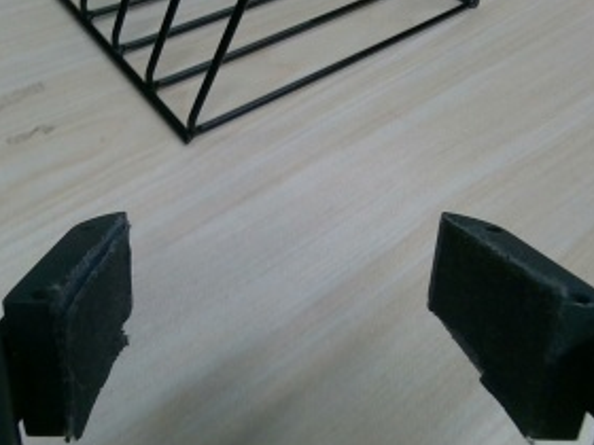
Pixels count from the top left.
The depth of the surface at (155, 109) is 192 millimeters.
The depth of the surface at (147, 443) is 123 millimeters.
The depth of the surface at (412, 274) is 166 millimeters.
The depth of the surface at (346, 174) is 187 millimeters.
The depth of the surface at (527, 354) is 78 millimeters.
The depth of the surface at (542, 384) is 75 millimeters.
